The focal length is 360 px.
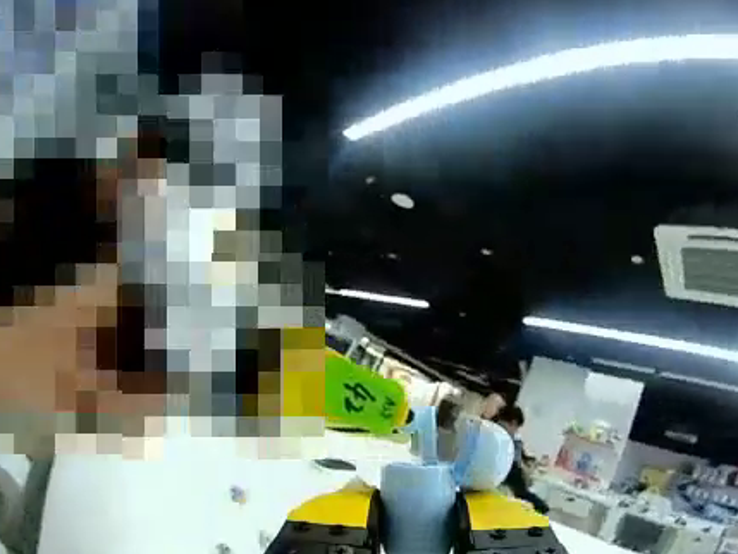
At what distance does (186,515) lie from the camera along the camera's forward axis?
0.25 metres

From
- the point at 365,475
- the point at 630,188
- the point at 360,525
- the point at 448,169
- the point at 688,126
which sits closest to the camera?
the point at 360,525

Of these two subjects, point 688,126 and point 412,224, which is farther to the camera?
point 412,224

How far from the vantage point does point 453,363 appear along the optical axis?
19.142 ft

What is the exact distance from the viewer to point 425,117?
8.024ft

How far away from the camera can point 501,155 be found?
93.00 inches

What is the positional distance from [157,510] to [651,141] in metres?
2.38

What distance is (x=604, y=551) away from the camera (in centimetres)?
55.5

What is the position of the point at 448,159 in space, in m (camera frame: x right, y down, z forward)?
(0.588, -0.931, 2.688)

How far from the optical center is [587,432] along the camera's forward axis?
3.23m

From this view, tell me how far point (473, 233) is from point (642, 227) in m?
1.61

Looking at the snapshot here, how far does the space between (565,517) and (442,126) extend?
10.528 feet

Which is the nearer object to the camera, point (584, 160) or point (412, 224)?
point (584, 160)

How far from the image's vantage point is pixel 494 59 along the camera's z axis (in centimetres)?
175.5

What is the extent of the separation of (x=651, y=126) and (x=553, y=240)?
1.47 meters

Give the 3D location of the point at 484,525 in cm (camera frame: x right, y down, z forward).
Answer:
(2.7, 6.2, 7.2)

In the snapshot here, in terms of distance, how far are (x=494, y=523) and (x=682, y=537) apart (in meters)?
3.26

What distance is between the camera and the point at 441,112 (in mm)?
2327

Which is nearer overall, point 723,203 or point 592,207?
point 723,203

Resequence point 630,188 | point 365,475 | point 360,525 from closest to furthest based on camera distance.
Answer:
point 360,525
point 365,475
point 630,188

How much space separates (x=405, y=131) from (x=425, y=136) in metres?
0.18

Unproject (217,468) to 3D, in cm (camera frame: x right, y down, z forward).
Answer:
(-20.4, 23.5, 39.1)

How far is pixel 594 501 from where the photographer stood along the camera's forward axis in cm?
215.9
